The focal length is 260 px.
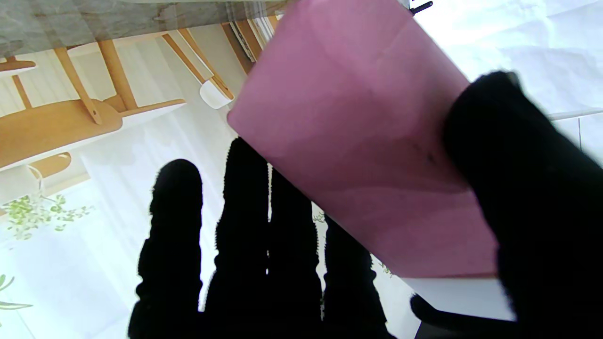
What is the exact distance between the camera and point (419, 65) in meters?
0.065

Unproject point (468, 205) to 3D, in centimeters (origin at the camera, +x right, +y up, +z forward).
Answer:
(5.1, -1.0, 7.5)

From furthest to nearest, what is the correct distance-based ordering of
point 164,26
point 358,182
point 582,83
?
1. point 582,83
2. point 164,26
3. point 358,182

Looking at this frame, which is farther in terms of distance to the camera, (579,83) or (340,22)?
(579,83)

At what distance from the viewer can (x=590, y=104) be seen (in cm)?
121.7

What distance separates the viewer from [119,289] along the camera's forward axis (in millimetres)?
330

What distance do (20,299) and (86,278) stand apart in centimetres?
6.3

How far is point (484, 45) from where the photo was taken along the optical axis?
1.272 metres

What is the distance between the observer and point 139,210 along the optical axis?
35.4cm

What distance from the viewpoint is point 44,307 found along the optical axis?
292mm

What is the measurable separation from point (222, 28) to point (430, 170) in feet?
1.645

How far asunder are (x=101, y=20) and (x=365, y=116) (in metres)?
0.378

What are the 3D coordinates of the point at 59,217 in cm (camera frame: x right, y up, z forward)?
(-28.7, -5.6, 30.8)

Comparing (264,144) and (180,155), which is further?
(180,155)

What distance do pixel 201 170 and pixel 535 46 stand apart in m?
1.636

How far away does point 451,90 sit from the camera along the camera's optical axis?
6.7cm

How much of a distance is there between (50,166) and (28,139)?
1.53 inches

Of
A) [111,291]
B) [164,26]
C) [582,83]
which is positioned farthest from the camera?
[582,83]

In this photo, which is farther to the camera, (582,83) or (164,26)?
(582,83)

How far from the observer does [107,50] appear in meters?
0.364

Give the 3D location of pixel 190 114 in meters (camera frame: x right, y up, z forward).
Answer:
(-0.167, 0.091, 0.412)

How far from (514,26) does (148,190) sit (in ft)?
5.470

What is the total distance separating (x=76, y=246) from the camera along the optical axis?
31.3 cm
